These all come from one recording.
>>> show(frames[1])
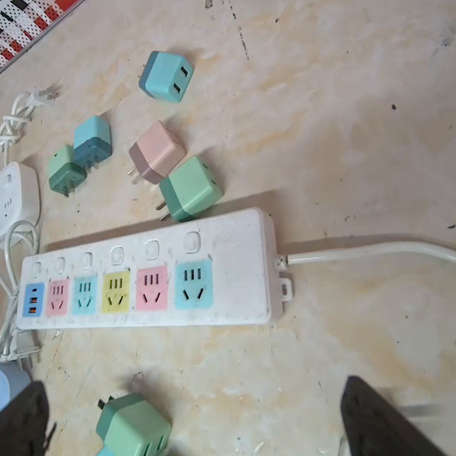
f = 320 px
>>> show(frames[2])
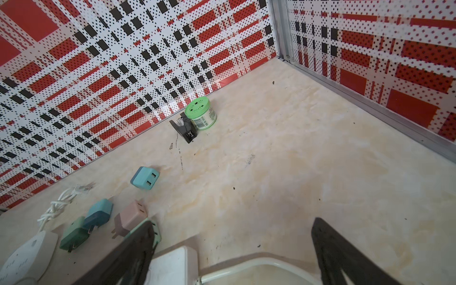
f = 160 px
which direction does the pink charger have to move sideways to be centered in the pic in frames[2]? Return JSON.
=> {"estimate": "right"}
